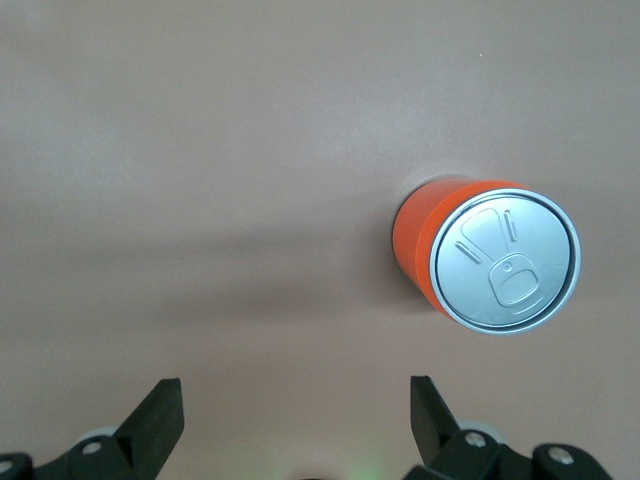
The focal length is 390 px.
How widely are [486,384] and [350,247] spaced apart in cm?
33.8

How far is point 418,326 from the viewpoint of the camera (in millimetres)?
651

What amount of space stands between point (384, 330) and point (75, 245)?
53.9 cm

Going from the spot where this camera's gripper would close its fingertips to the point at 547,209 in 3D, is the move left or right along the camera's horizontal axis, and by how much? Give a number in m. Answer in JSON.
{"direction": "right", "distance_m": 0.252}

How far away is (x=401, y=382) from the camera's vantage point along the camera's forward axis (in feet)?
2.197

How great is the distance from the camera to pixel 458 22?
56.5 centimetres

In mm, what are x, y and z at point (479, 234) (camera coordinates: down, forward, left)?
(-8, 419, -171)

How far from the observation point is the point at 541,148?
1.944 ft

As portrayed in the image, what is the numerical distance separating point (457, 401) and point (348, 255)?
32.4 centimetres

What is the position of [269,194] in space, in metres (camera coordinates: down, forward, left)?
(-0.075, 0.619, 0.085)

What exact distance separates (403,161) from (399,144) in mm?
27

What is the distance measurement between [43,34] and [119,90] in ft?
0.452

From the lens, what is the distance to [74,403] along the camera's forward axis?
27.51 inches

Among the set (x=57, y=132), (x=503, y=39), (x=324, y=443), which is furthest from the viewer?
(x=324, y=443)

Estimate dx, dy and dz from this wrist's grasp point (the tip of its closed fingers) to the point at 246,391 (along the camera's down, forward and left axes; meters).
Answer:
(0.206, 0.519, 0.124)

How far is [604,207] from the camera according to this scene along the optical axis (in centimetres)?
60.4

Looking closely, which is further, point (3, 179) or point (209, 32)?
point (3, 179)

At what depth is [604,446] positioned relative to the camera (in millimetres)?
677

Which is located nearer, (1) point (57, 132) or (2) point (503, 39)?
(2) point (503, 39)

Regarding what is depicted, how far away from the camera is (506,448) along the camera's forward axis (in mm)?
107

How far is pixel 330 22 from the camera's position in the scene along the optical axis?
1.871 feet

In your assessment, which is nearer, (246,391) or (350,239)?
(350,239)

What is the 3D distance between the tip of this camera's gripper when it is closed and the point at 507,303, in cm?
34.5

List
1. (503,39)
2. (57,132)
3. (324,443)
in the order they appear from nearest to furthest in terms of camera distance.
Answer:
(503,39) → (57,132) → (324,443)

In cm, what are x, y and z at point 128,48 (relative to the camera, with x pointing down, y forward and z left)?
(-29.6, 58.7, 29.7)

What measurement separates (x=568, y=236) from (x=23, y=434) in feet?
3.107

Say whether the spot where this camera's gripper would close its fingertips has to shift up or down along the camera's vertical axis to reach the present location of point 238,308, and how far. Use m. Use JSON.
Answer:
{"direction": "down", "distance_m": 0.054}
